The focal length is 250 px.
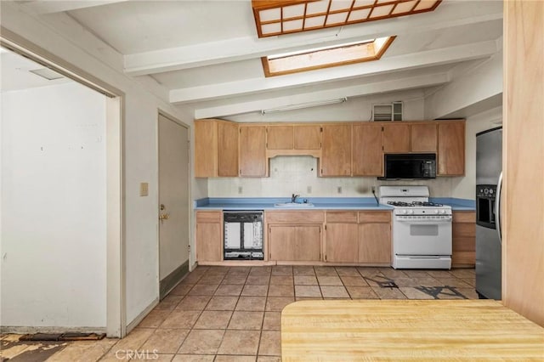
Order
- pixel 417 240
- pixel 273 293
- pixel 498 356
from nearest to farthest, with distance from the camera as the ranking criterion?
pixel 498 356
pixel 273 293
pixel 417 240

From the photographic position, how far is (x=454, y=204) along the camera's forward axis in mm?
4094

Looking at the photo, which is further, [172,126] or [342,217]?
[342,217]

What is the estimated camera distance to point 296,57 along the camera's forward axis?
287 centimetres

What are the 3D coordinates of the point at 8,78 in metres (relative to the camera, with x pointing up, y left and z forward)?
(0.80, 2.06, 1.96)

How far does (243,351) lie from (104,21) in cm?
256

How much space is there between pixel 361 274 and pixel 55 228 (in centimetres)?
344

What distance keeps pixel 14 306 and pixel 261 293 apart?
221 centimetres

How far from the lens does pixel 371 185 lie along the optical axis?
169 inches

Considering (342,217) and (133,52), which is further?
(342,217)

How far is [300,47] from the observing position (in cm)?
222

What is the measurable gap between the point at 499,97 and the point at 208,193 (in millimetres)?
4156

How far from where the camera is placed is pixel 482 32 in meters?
2.48

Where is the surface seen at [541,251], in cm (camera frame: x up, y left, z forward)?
(-17, -65, 61)

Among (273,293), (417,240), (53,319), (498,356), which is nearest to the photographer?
(498,356)

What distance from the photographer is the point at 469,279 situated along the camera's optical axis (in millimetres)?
3264

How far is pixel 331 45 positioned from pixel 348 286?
266 cm

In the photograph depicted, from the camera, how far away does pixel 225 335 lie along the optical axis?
2.11 m

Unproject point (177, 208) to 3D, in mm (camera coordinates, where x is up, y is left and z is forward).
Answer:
(-354, 1213, 3219)

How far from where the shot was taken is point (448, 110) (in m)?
3.65

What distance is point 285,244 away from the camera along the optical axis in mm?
3773

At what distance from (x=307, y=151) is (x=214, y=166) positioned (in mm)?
1478

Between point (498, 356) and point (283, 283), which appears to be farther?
point (283, 283)
